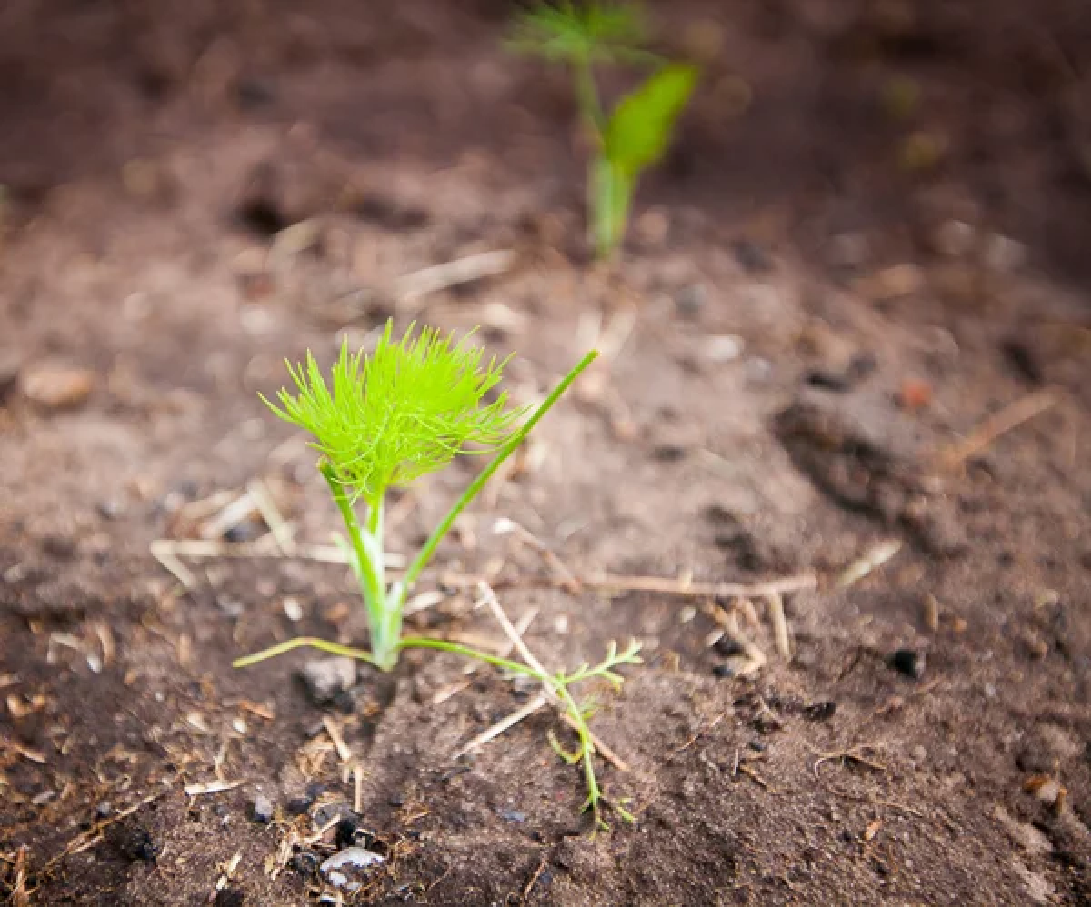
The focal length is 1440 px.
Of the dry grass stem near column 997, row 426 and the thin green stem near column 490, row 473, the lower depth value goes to the thin green stem.
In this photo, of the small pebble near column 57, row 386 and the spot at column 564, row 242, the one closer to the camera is the small pebble near column 57, row 386.
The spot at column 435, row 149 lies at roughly 0.409 metres from the camera.
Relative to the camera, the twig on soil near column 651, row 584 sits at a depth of 0.285 metres.
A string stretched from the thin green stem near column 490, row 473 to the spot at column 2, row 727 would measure 0.101 metres.
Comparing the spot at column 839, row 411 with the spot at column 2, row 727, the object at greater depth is the spot at column 839, row 411.
